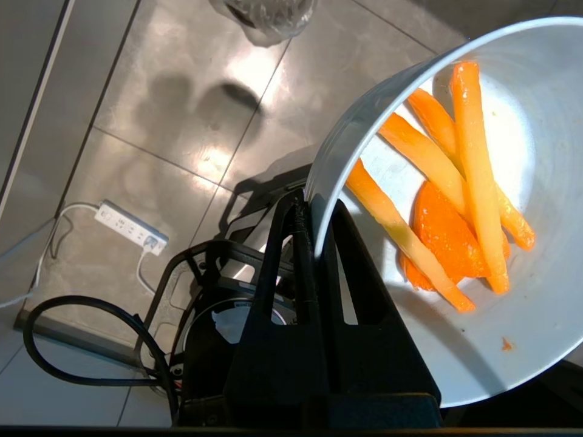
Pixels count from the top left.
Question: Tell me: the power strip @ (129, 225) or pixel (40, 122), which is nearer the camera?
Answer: Pixel (40, 122).

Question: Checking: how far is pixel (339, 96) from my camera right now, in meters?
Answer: Approx. 1.104 m.

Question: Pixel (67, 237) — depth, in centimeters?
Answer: Approx. 112.5 cm.

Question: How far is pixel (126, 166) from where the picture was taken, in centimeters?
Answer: Approx. 108.2 cm.

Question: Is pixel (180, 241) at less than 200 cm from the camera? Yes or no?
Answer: Yes.

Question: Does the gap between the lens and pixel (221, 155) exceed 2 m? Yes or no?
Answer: No.

